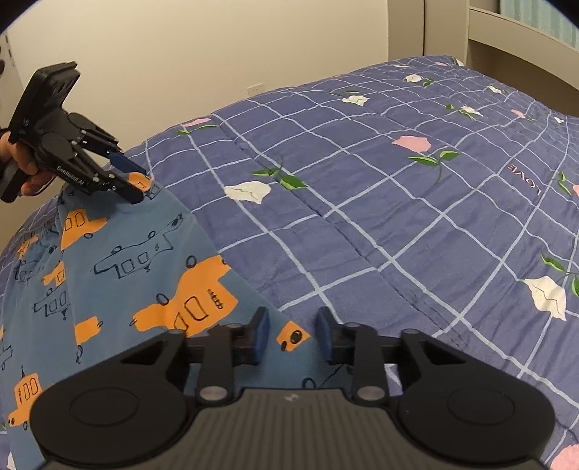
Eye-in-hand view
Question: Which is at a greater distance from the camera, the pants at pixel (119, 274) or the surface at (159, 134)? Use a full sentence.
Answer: Measured from the camera, the farther of the pants at pixel (119, 274) and the surface at (159, 134) is the surface at (159, 134).

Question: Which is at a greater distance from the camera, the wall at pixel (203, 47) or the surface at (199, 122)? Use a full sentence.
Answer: Measured from the camera, the farther of the wall at pixel (203, 47) and the surface at (199, 122) is the wall at pixel (203, 47).

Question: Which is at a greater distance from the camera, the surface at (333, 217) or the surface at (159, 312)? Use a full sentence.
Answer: Measured from the camera, the farther of the surface at (333, 217) and the surface at (159, 312) is the surface at (333, 217).

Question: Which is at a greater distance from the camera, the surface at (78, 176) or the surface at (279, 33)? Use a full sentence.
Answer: Measured from the camera, the farther of the surface at (78, 176) and the surface at (279, 33) is the surface at (279, 33).

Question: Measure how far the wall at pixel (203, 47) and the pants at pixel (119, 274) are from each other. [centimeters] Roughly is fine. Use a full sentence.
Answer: From the wall at pixel (203, 47) to the pants at pixel (119, 274) it is 120 cm.

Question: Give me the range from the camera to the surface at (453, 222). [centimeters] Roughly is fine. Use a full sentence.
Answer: The distance between the lens and the surface at (453, 222) is 22 cm.

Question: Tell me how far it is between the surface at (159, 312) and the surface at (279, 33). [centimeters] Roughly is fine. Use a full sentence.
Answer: A string stretched from the surface at (159, 312) to the surface at (279, 33) would measure 142 cm.

